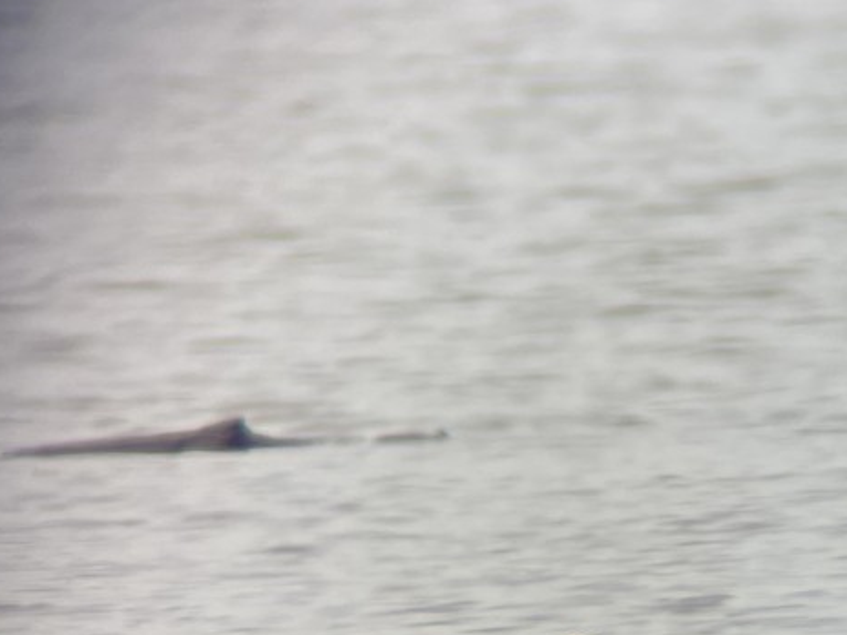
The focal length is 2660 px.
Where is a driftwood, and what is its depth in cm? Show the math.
Pixel: (192, 442)
Opposite edges: (4, 455), (442, 433)
Span in pixels = sqrt((442 - 4)**2 + (455 - 433)**2) = 439 px
Real span ~ 54.7 cm
Distance from the camera = focal length * real span / span in pixels = 2660 * 54.7 / 439 = 331.4 cm
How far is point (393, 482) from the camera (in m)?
3.342
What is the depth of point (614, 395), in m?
3.344
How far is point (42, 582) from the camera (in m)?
3.305
